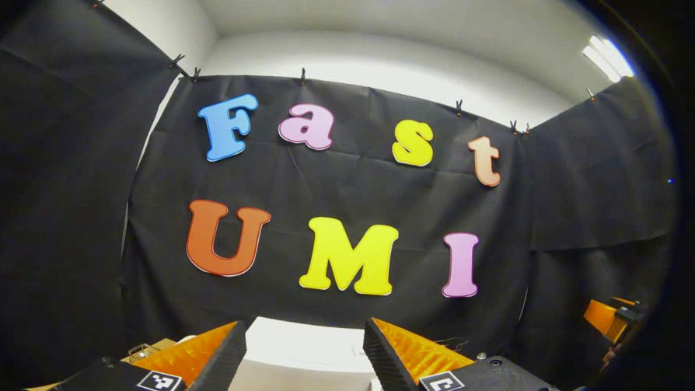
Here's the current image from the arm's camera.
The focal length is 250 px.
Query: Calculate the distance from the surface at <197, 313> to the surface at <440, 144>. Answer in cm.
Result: The distance is about 129.3 cm.
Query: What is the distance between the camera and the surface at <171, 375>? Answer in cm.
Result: About 5.2 cm.
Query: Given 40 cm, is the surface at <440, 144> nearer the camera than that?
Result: nope
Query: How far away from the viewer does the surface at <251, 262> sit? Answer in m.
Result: 0.797 m from the camera.
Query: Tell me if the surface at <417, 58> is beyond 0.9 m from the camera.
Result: yep
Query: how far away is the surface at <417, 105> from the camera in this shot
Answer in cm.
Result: The depth is 112.6 cm.
